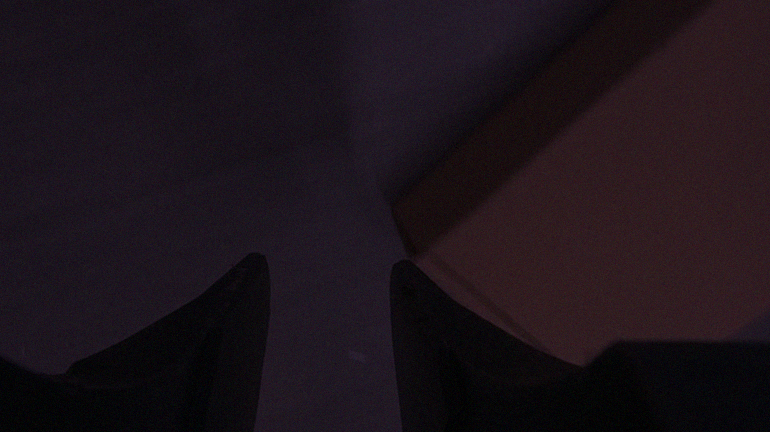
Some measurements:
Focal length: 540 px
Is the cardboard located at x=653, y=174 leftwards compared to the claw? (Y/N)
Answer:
N
